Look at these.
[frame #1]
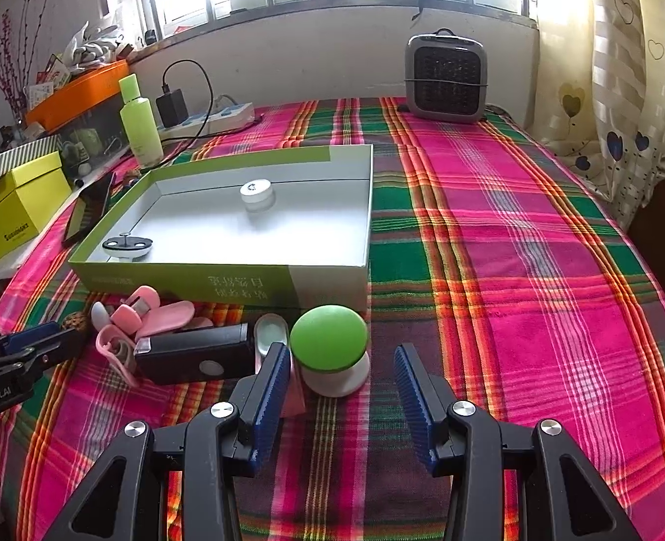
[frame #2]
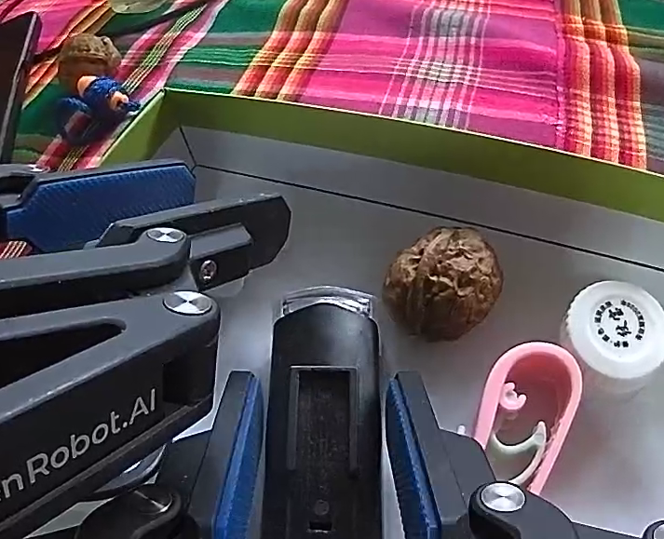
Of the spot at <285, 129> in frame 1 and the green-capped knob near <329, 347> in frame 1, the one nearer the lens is the green-capped knob near <329, 347> in frame 1.
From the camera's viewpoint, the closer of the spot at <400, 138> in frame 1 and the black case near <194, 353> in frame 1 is the black case near <194, 353> in frame 1.
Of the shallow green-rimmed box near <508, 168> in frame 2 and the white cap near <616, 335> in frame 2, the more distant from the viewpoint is the shallow green-rimmed box.
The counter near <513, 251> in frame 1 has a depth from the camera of 18.7 cm.
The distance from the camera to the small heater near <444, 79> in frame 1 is 33.5 cm.
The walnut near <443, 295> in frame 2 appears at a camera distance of 12.9 cm.
